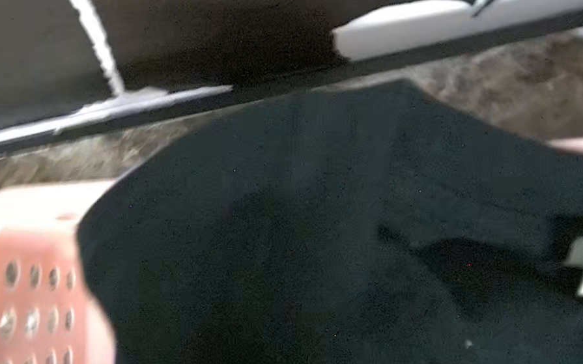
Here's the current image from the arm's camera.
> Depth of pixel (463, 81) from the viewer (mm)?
~237 mm.
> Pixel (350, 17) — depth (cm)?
~21.7 cm.
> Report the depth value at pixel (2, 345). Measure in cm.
~11.8 cm.
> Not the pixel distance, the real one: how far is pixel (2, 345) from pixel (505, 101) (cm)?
~22.9 cm.
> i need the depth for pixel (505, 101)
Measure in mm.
~236 mm.
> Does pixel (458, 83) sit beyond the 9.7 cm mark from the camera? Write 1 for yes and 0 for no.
1
